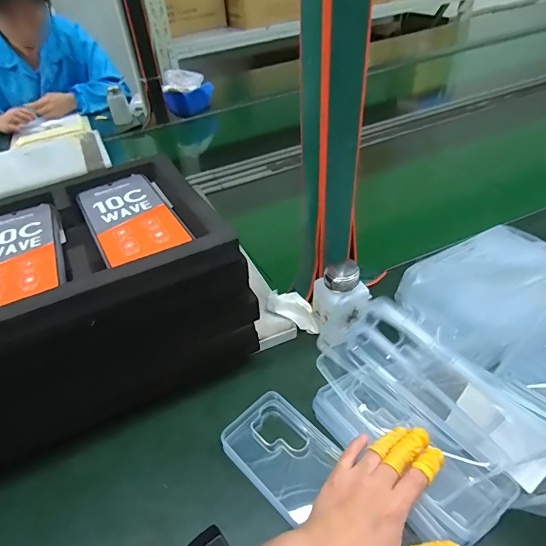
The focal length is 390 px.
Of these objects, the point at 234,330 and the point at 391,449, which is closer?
the point at 391,449

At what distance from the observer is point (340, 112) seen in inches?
14.87

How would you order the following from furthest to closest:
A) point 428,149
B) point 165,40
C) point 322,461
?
point 165,40
point 428,149
point 322,461

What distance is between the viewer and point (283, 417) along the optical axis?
16.10 inches

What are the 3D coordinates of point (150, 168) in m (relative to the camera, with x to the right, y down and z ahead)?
(-0.145, -0.119, 0.465)

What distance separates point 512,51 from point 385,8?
85.2cm

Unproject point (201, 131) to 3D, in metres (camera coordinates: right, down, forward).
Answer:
(-0.234, -0.445, 1.306)

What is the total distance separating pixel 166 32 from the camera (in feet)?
6.362

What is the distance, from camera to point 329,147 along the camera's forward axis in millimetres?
394

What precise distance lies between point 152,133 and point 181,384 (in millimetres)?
1008

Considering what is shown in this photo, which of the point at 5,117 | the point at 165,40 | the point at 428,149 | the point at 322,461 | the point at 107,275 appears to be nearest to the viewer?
the point at 107,275

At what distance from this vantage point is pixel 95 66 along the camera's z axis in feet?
4.827

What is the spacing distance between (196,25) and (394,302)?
2.234 m

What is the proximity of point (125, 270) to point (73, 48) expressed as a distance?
1.430 metres

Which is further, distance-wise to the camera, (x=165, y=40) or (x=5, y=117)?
(x=165, y=40)

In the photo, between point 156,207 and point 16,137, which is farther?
point 16,137

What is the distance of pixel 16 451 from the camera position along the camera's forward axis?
14.27 inches

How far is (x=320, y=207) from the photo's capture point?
1.419ft

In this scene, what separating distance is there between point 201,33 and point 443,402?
233.0cm

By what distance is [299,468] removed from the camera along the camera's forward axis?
1.198ft

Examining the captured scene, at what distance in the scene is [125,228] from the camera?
371mm

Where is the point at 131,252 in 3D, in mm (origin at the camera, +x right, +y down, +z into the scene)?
(-127, -17, 346)

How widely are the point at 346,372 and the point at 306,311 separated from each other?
0.354 feet
